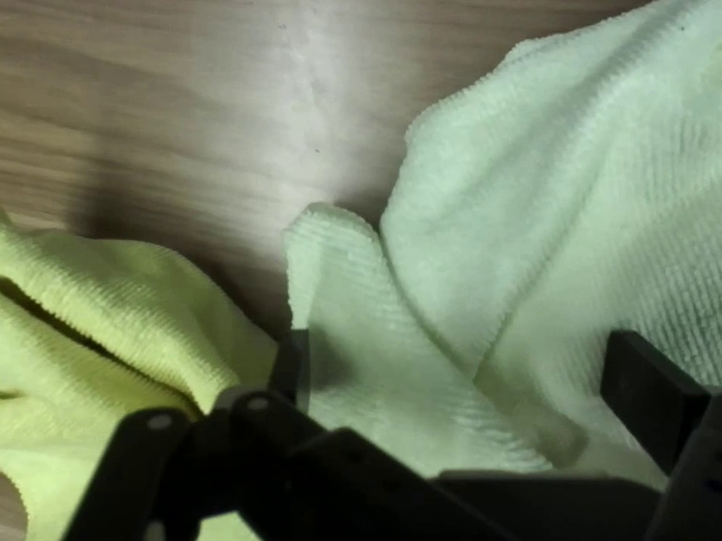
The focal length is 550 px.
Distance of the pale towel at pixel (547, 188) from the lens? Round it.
16 cm
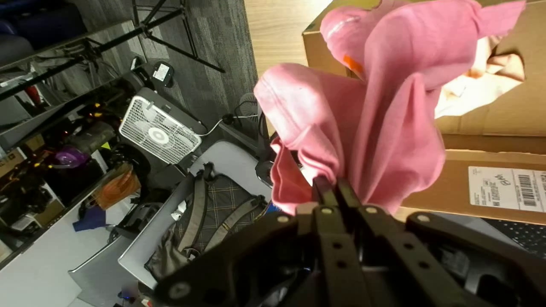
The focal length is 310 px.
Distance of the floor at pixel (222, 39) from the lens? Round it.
172 cm
